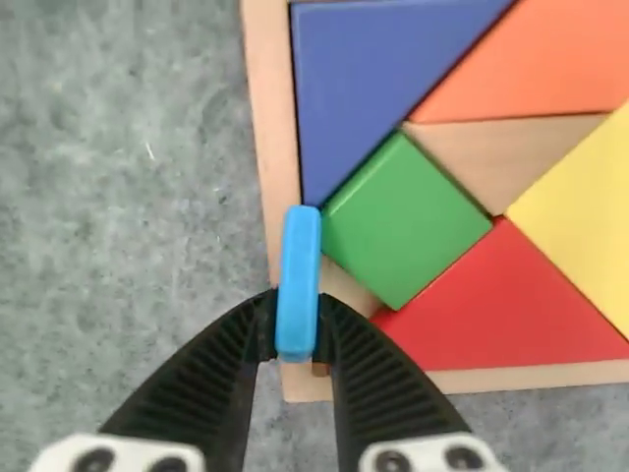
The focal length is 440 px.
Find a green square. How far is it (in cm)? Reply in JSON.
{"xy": [402, 220], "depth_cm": 11.9}
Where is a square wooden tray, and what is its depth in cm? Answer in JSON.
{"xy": [263, 128], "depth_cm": 10.9}
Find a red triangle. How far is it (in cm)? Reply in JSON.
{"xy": [491, 320], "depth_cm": 13.2}
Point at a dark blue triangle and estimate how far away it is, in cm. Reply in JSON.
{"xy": [378, 68], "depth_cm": 10.5}
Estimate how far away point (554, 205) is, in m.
0.119
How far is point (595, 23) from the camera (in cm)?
10.3
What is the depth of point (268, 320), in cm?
11.3
